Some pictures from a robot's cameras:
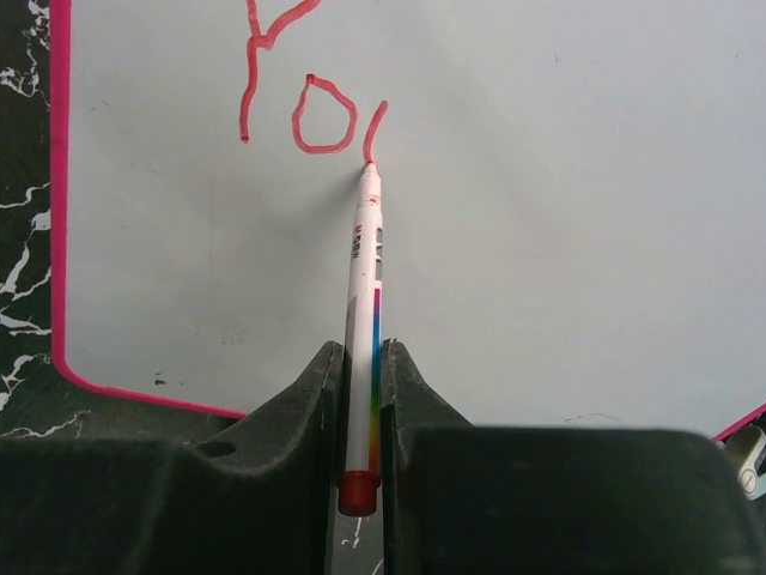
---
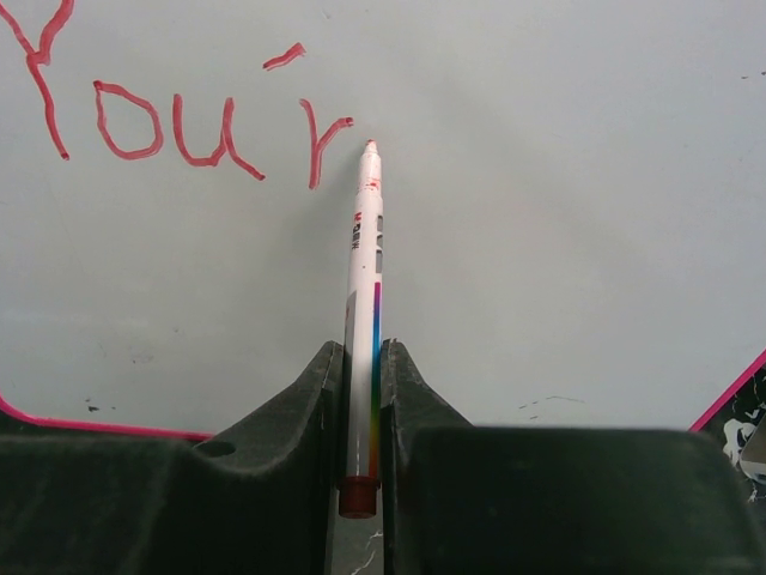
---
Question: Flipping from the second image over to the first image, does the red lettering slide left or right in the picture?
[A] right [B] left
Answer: A

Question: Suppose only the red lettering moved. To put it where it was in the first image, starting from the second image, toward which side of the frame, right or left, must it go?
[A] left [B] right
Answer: B

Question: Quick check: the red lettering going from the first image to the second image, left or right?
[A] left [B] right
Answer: A

